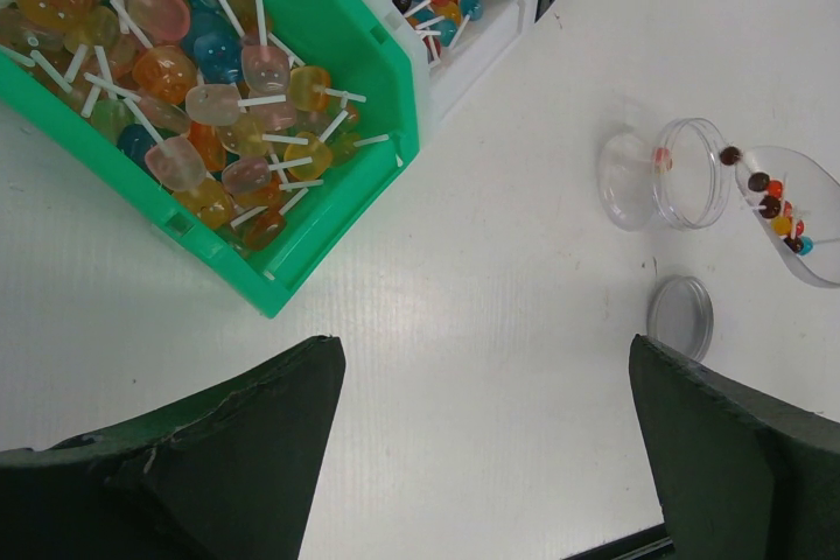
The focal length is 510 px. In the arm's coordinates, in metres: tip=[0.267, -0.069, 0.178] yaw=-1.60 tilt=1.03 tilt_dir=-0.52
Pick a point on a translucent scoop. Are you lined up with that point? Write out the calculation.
Translucent scoop: at (837, 253)
Spot straight below the gripper: (306, 313)
Offset right in the picture ~ 0.306 m
Offset up in the picture ~ 0.038 m
Picture right, in the arm's axes = (cos(yaw), sin(yaw)) = (cos(-1.60), sin(-1.60)) = (-0.029, -1.000)
Picture up, in the arm's axes = (-sin(yaw), cos(yaw)) = (1.000, -0.029)
Move = offset right * picture right + offset up * picture up = 0.306 * (-0.029, -1.000) + 0.038 * (1.000, -0.029) = (0.029, -0.307) m
Target = tip + move = (0.267, -0.069) + (0.029, -0.307) = (0.296, -0.376) m
Distance to move = sqrt(0.029**2 + (-0.307)**2) = 0.308 m
Lined up (within 0.02 m)? 0.308 >= 0.02, so no
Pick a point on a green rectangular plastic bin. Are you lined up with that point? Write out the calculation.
Green rectangular plastic bin: at (331, 32)
Spot straight below the gripper: (306, 313)
Offset right in the picture ~ -0.009 m (as if seen from straight overhead; perspective puts the point's pixel right of the landing spot)
Offset up in the picture ~ 0.128 m
Picture right, in the arm's axes = (cos(yaw), sin(yaw)) = (cos(-1.60), sin(-1.60)) = (-0.029, -1.000)
Picture up, in the arm's axes = (-sin(yaw), cos(yaw)) = (1.000, -0.029)
Move = offset right * picture right + offset up * picture up = -0.009 * (-0.029, -1.000) + 0.128 * (1.000, -0.029) = (0.128, 0.005) m
Target = tip + move = (0.267, -0.069) + (0.128, 0.005) = (0.395, -0.064) m
Distance to move = sqrt(0.128**2 + 0.005**2) = 0.128 m
Lined up (within 0.02 m)? 0.128 >= 0.02, so no
